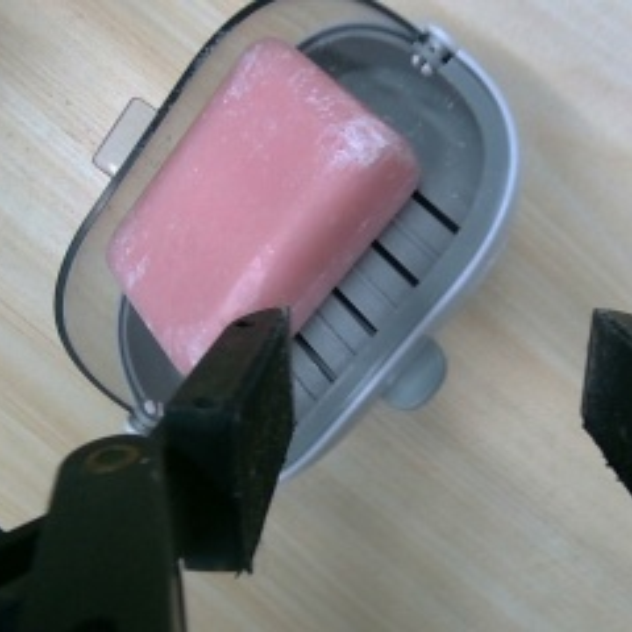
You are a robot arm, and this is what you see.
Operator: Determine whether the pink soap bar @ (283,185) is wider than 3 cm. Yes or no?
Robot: yes
